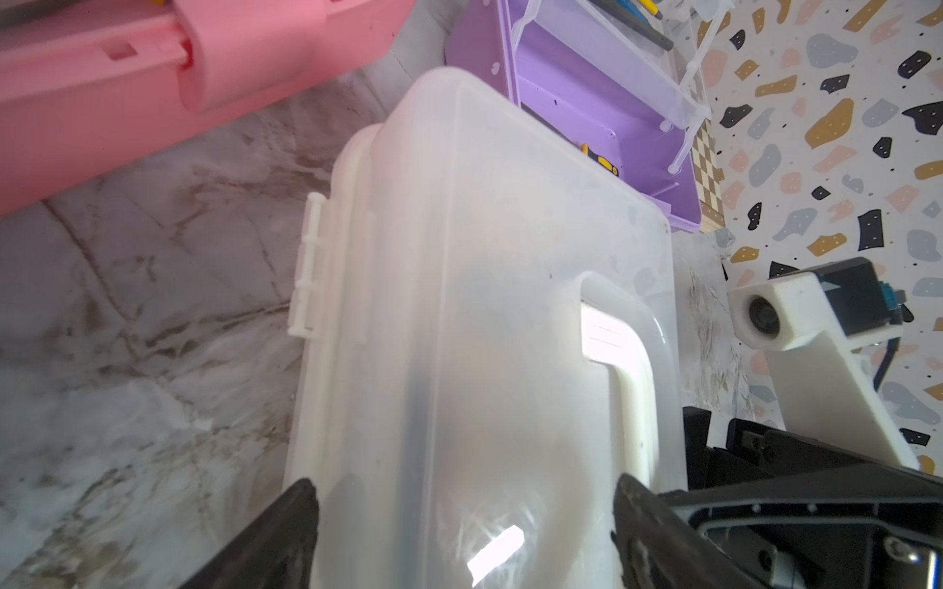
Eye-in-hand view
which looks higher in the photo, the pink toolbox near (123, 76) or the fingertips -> In the photo, the pink toolbox near (123, 76) appears higher than the fingertips.
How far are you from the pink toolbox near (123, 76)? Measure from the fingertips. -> I'd put it at 5.9 inches.
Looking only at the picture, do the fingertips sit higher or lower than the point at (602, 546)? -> In the picture, the fingertips appear higher than the point at (602, 546).
